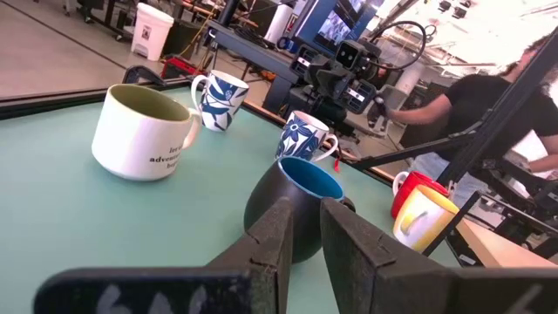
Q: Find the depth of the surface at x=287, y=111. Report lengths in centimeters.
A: Approx. 126.0 centimeters
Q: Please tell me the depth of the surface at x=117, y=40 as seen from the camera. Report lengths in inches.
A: Approx. 150.2 inches
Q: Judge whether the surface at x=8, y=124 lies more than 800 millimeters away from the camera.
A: No
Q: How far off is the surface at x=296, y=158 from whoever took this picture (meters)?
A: Approx. 0.347 meters
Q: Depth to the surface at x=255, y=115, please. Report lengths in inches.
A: Approx. 31.1 inches
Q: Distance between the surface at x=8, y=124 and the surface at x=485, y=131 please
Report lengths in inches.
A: Approx. 35.4 inches
